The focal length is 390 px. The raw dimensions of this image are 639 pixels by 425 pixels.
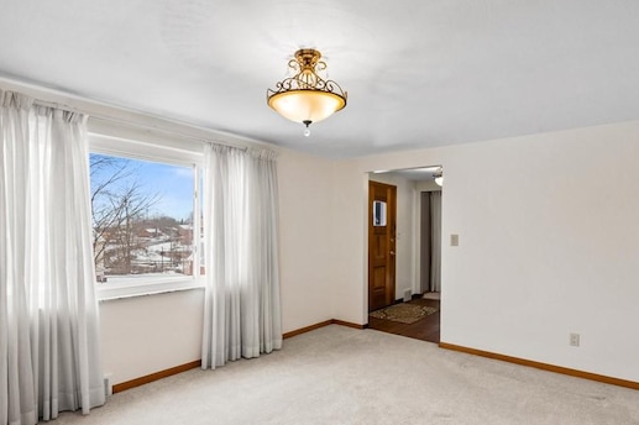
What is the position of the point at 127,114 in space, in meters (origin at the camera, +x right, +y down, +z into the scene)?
(-1.60, -0.82, 3.32)

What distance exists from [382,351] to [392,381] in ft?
2.76

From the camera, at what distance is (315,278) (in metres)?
5.22

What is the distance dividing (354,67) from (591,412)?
9.96 feet

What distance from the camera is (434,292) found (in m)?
7.89

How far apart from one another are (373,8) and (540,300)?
3332 millimetres

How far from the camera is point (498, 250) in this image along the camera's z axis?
4.06 metres

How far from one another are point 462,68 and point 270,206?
2.58m

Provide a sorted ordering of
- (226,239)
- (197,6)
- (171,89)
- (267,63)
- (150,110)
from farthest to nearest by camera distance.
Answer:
(226,239) > (150,110) > (171,89) > (267,63) > (197,6)

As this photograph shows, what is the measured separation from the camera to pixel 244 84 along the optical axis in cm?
269

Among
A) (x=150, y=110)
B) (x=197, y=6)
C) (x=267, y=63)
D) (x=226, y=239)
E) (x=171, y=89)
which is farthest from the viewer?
(x=226, y=239)

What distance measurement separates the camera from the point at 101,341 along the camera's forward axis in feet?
10.2

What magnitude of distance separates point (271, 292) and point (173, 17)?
10.1 feet

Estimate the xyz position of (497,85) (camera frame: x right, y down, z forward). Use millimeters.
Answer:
(1211, -855, 2643)

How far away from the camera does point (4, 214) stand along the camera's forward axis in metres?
2.58

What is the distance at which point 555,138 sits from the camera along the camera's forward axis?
3.74 metres

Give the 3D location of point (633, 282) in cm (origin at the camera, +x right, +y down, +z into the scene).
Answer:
(275, 61, 329)

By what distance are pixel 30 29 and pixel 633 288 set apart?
15.3 ft

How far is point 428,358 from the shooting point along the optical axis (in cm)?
400

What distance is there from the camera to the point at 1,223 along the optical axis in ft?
8.41

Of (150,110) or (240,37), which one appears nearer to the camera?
(240,37)

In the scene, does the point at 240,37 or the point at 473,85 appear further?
the point at 473,85
